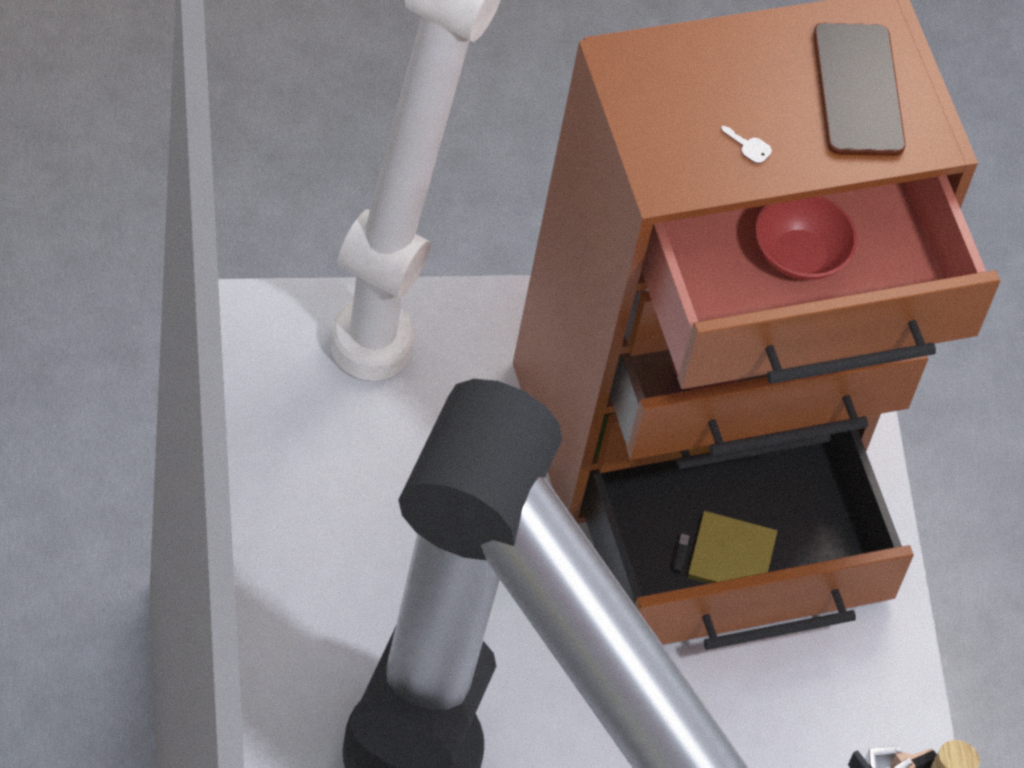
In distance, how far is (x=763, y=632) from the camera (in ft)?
10.704

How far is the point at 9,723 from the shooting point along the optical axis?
154.78 inches

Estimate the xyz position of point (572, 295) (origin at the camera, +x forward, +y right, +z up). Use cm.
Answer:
(319.6, 5.8, 8.4)

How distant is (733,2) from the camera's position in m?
4.640

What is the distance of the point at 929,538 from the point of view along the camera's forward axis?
4209mm

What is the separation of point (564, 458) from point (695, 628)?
0.699 ft

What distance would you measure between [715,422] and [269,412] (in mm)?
513

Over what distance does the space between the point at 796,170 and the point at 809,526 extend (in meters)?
0.536

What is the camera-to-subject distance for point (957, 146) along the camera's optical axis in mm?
3008

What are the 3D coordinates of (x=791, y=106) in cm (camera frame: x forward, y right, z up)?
(301.1, 25.0, 24.9)

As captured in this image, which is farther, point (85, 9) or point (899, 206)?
point (85, 9)

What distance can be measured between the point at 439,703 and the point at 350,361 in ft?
1.635

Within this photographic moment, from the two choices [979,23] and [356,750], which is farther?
[979,23]

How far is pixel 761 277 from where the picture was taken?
3.032m

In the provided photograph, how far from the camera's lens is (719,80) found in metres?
3.018

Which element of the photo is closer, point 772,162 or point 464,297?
point 772,162

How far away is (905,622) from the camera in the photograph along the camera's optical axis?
132.28 inches
